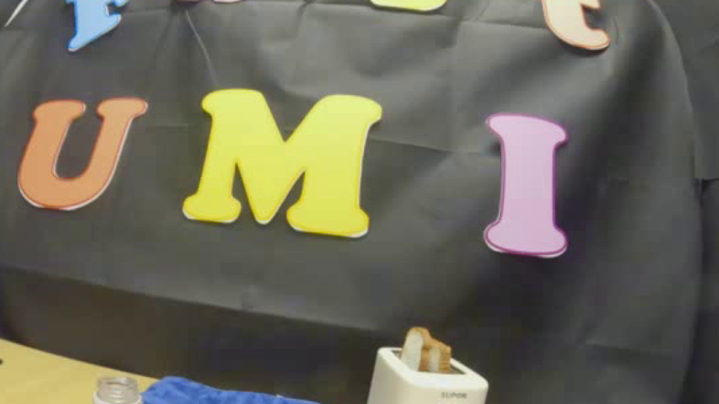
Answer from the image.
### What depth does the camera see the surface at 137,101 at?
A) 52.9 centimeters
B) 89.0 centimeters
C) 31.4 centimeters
B) 89.0 centimeters

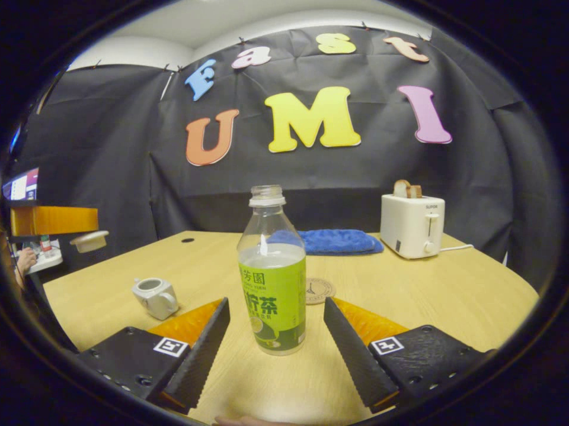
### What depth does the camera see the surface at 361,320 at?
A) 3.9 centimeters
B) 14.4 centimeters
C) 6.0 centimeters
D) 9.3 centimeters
D) 9.3 centimeters

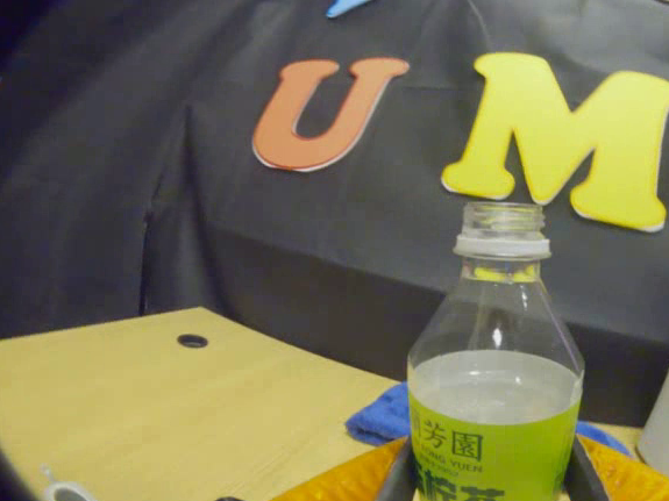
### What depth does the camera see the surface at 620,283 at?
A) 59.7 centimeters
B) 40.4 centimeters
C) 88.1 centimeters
B) 40.4 centimeters

